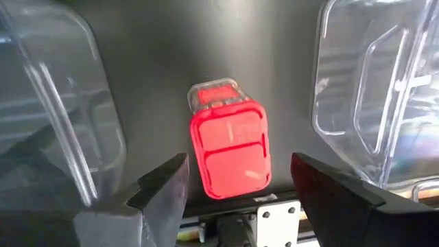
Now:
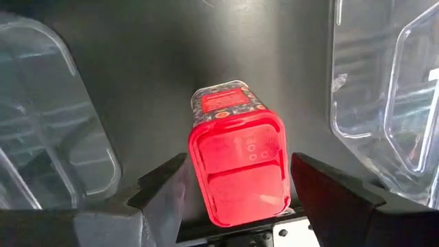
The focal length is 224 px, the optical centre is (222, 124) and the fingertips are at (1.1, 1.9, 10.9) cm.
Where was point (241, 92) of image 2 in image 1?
[231, 88]
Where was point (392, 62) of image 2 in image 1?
[361, 72]
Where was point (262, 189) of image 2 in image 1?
[248, 166]
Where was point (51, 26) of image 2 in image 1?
[81, 15]
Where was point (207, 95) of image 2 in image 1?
[203, 89]
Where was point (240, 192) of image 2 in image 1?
[230, 167]
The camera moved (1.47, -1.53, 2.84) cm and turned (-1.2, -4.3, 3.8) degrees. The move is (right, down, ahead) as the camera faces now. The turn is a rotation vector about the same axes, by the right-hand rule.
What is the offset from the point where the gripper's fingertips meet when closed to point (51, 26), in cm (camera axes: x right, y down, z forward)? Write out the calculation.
Match in image 1: (81, 15)
Lens distortion: small
Without the rotation = (81, 15) rotated by (1.2, 4.3, -3.8) degrees = (96, 23)
Disparity in x = 96 - 51 = 45 px
Pixels from centre = 96 - 222 = -126 px
Depth = (focal length × move right - pixels from centre × move ahead) / disparity = (224 × 1.47 - (-126) × 2.84) / 45 = (329.28 - (-357.84)) / 45 = 687.12 / 45 = 15.3 cm
Right of the camera ≈ -11.9 cm
Down from the camera ≈ -6.8 cm
Offset = (right, down, depth) - fingertips = (-11.9, -6.8, 15.3) - (1.1, 1.9, 10.9) = (-13.0, -8.7, 4.4) cm
Between the fingers? no
